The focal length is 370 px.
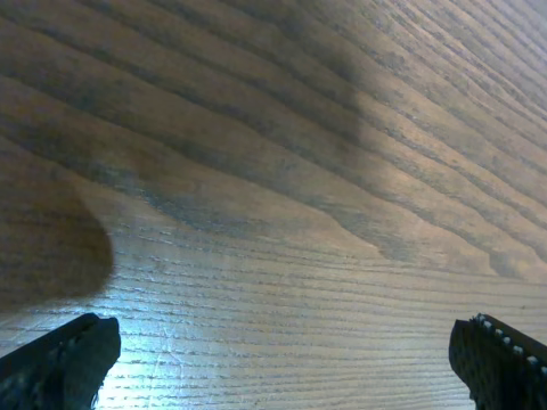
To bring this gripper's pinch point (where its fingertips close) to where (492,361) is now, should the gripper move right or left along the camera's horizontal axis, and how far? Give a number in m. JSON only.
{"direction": "right", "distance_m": 0.047}

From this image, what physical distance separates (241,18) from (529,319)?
0.788 feet

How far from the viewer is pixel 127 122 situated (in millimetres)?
107

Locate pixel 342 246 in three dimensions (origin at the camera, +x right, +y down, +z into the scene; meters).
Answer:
(0.028, 0.017, 0.149)

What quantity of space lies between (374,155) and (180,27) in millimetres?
85

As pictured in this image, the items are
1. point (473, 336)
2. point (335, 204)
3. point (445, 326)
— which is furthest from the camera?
point (445, 326)

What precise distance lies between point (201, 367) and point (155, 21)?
11.2 cm

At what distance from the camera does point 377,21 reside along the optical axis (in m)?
0.138

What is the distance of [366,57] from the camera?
0.139 meters

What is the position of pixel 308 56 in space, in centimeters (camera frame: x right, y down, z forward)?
(1.2, -5.2, 12.8)

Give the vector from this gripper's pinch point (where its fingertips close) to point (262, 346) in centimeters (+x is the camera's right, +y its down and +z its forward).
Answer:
(-0.7, 2.0, 4.5)

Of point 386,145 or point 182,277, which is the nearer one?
point 182,277

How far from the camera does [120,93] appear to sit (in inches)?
4.14

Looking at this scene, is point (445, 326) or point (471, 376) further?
point (445, 326)

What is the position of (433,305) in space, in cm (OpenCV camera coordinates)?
(8.0, 5.0, 18.0)

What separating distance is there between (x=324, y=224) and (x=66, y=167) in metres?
0.088

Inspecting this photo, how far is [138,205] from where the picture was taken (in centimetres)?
11.2

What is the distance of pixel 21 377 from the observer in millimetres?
67

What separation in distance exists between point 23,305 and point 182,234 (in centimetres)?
4.7

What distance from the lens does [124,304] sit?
0.115 m

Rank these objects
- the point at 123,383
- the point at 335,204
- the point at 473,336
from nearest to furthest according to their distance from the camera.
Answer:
the point at 473,336 < the point at 123,383 < the point at 335,204

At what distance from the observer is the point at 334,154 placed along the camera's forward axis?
0.140 metres

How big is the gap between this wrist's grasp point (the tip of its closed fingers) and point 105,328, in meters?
0.047

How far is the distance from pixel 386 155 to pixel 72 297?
0.122m

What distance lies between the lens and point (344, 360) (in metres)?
0.160

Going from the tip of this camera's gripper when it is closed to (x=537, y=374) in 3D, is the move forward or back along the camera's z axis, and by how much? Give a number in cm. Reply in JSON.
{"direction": "back", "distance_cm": 2.8}

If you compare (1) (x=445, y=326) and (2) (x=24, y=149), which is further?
(1) (x=445, y=326)
